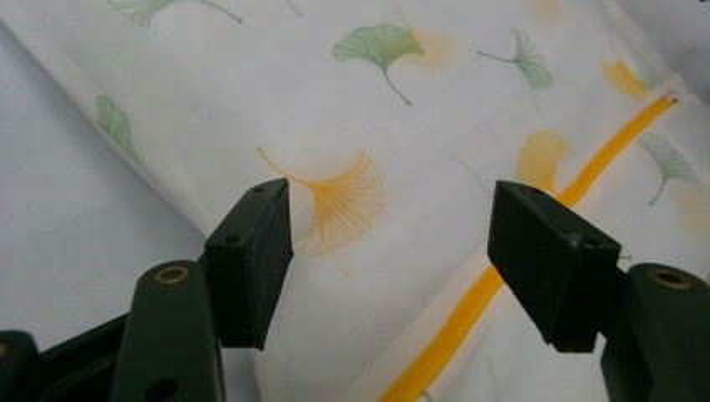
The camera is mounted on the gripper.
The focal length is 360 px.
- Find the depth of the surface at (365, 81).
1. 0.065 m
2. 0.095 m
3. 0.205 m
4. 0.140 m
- 3
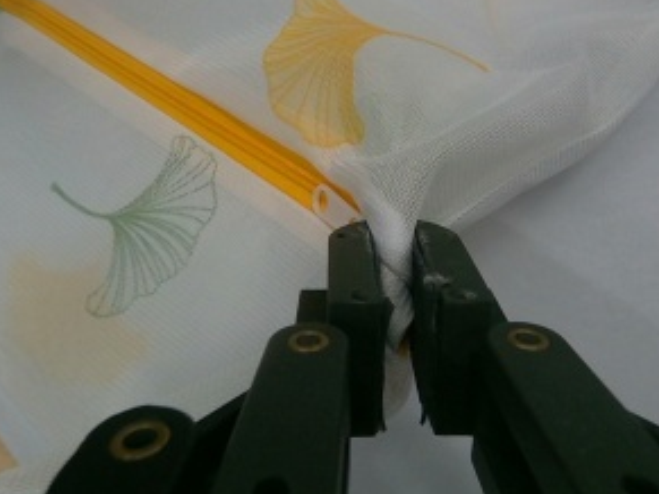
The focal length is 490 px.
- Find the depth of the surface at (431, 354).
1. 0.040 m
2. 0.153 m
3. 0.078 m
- 3
